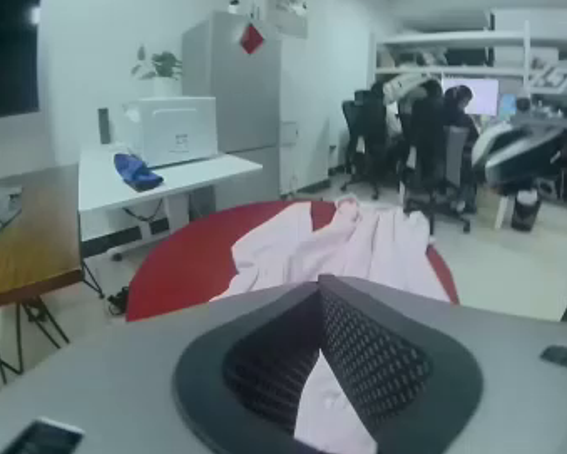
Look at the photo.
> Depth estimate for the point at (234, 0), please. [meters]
1.167
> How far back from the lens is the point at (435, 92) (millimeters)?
1306
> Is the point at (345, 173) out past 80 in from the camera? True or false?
true
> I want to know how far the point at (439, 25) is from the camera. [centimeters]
294.9
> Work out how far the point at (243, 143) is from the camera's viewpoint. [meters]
1.515
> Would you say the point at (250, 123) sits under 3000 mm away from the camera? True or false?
true
